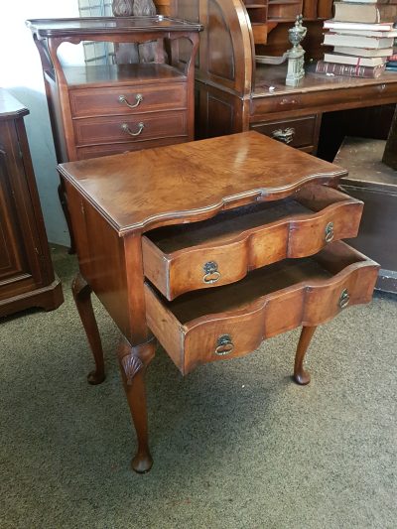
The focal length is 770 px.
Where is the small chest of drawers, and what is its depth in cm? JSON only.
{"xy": [211, 253], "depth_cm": 196.8}
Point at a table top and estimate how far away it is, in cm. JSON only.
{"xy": [194, 179], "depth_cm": 216.1}
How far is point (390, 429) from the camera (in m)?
2.48
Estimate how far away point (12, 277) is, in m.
2.93
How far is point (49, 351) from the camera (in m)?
2.84
